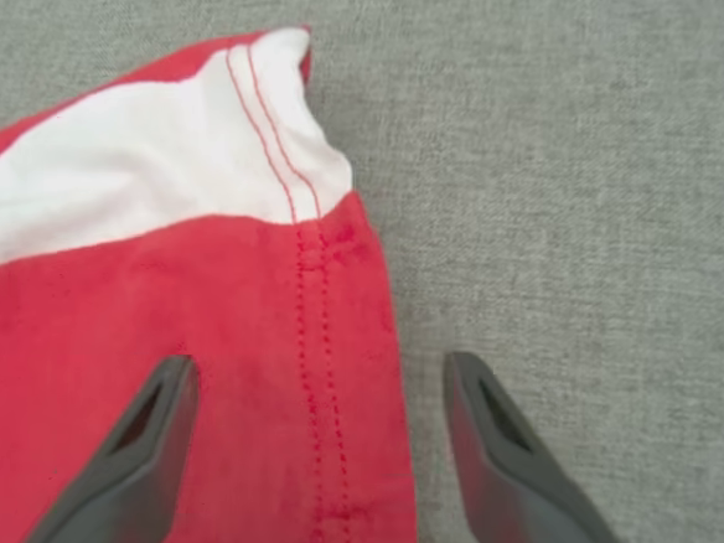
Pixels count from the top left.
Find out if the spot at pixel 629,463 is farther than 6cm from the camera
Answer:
Yes.
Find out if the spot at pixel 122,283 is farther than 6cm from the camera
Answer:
Yes.
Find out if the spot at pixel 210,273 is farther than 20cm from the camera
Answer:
No.
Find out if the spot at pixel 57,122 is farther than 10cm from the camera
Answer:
Yes.
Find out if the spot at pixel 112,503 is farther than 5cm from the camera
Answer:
Yes.
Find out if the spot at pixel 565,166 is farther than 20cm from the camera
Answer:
No.
